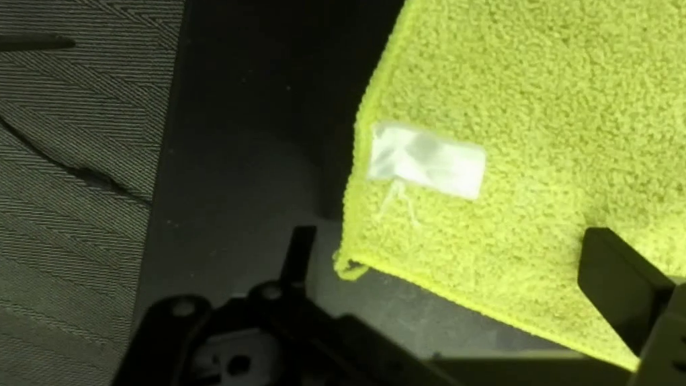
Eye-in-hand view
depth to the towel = 6 inches
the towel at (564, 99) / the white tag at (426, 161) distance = 2 inches
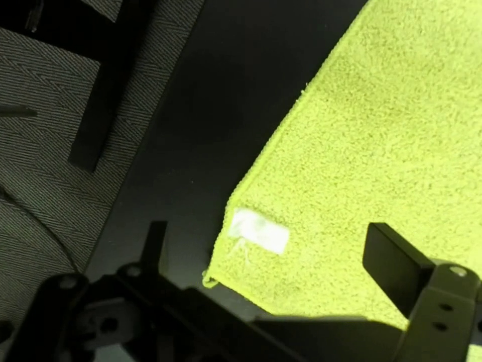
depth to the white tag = 9 inches
